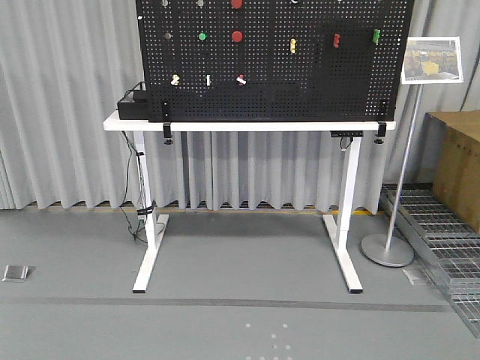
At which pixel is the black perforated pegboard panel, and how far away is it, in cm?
(214, 61), 137.3 cm
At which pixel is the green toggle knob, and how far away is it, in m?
(376, 32), 1.339 m
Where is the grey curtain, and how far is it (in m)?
(65, 65), 2.098 m
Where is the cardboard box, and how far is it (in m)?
(452, 137), 2.007 m
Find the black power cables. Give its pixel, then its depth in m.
(143, 205), 1.909 m
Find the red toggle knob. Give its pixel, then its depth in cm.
(337, 37), 134.8 cm
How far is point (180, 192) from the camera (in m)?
2.42
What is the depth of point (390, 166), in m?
2.56
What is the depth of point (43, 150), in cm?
240.4
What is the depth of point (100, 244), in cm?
220.0
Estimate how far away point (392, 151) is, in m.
2.45
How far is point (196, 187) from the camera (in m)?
2.39
